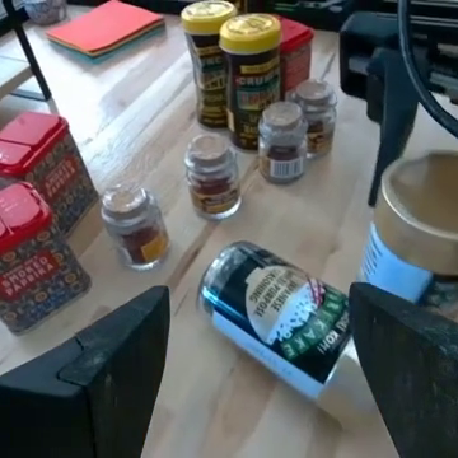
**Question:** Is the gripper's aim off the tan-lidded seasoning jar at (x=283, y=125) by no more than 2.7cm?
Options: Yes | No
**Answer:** No

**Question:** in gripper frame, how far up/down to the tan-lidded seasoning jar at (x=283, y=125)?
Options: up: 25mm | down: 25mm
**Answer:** up: 25mm

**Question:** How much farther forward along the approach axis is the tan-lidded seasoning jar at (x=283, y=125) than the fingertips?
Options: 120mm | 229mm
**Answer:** 229mm

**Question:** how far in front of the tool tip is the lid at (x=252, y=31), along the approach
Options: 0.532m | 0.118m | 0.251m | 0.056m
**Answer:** 0.251m

